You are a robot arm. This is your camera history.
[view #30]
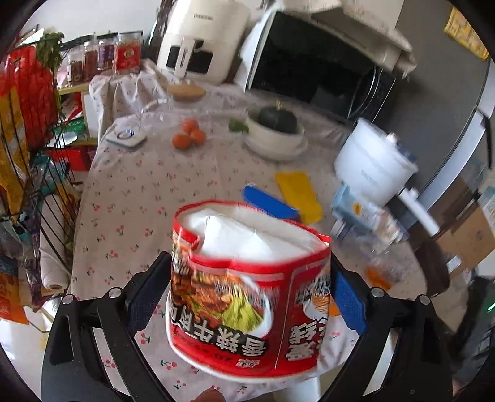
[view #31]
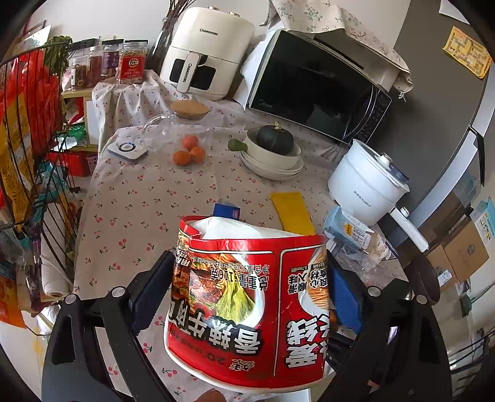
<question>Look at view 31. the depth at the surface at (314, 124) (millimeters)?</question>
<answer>534 millimeters</answer>
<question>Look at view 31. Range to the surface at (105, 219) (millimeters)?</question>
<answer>249 millimeters</answer>
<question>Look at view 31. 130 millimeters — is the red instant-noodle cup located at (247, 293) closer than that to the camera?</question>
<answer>Yes</answer>
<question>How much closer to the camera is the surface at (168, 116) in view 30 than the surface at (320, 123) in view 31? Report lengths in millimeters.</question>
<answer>99 millimeters</answer>
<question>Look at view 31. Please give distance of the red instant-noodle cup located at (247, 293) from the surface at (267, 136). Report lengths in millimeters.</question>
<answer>430 millimeters</answer>
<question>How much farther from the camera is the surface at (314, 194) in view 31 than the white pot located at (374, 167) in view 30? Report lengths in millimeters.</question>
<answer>111 millimeters</answer>
